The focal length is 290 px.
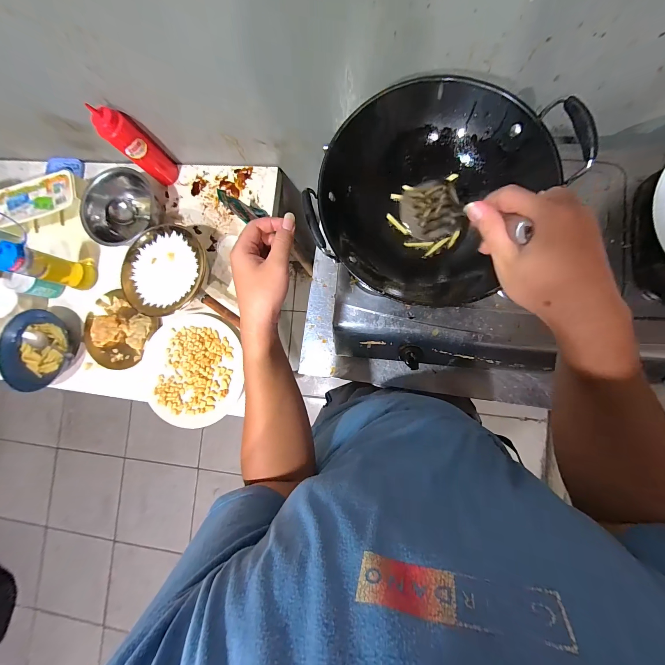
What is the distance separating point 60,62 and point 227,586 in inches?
30.71

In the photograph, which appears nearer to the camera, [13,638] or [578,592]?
[578,592]

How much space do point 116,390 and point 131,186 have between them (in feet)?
1.62

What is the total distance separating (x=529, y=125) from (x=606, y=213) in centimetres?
19.7

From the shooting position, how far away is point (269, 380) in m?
0.33

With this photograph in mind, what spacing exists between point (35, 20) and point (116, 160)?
37.9 centimetres

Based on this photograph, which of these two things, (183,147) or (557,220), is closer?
(557,220)

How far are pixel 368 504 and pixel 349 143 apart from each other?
47.5 centimetres

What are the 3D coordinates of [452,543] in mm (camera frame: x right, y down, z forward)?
(78, 137, 187)

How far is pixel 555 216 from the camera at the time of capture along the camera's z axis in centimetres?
21.3

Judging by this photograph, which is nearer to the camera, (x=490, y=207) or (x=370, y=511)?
(x=370, y=511)

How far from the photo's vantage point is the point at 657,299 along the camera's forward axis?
16.81 inches

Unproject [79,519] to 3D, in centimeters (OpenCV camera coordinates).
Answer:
(-128.1, 94.8, 146.0)

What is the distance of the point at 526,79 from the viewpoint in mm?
422

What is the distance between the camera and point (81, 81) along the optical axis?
512 mm

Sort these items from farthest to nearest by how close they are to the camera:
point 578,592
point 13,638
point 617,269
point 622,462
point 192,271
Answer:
point 13,638 > point 192,271 > point 617,269 > point 622,462 > point 578,592

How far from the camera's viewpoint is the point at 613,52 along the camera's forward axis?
0.38 metres

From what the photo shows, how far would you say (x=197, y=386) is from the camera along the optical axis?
0.66 m

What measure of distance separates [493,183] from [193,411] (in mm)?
722

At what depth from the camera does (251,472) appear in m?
0.35

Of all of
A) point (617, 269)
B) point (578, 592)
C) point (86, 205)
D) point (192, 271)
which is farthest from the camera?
point (86, 205)

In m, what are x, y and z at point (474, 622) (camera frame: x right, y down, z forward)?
(0.072, 0.147, 0.146)

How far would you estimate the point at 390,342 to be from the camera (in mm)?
504
